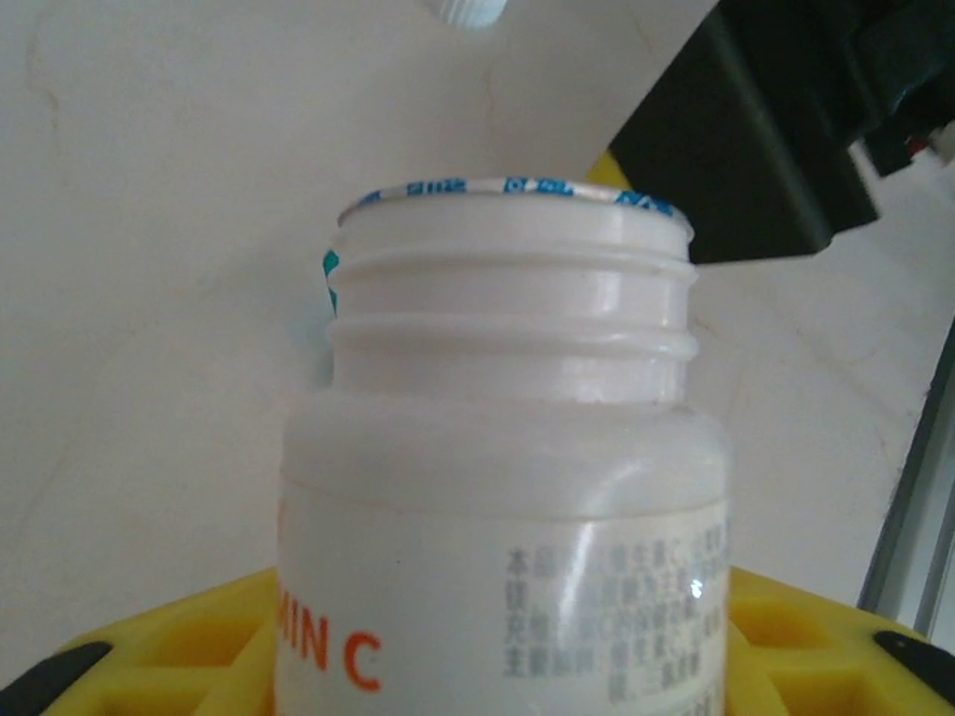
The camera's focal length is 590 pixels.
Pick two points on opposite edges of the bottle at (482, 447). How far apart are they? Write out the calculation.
Real size ≈ 4.4 cm
Opposite edges: (284, 447), (725, 447)
Size in the image = 725 - 284 = 441 px
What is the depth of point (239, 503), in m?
0.174
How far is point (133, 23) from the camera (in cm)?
21.0
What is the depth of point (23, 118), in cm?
18.7
